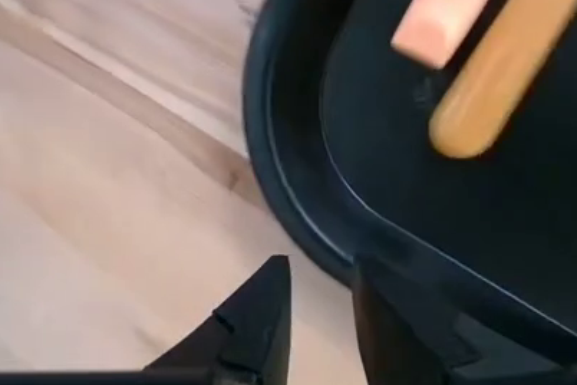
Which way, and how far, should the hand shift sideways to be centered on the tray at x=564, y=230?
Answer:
right by 7.9 centimetres
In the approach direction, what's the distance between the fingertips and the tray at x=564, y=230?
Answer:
3.8 centimetres
